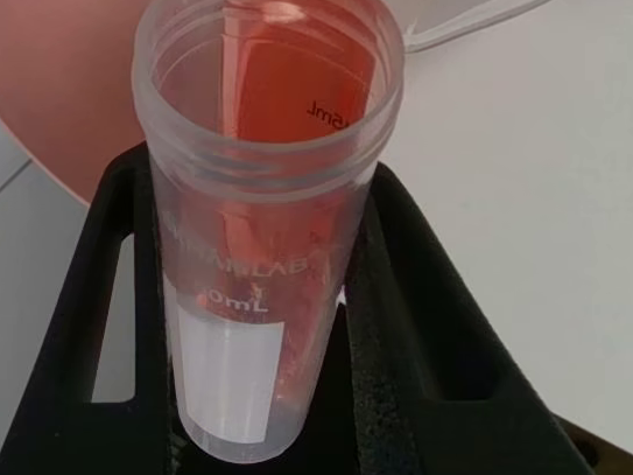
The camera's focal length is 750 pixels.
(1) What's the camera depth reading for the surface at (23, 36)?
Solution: 253 millimetres
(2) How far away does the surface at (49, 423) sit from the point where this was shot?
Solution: 75 millimetres
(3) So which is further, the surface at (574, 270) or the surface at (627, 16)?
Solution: the surface at (574, 270)
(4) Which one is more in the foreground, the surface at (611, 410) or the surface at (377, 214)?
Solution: the surface at (377, 214)
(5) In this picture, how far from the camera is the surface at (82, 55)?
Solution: 268 millimetres
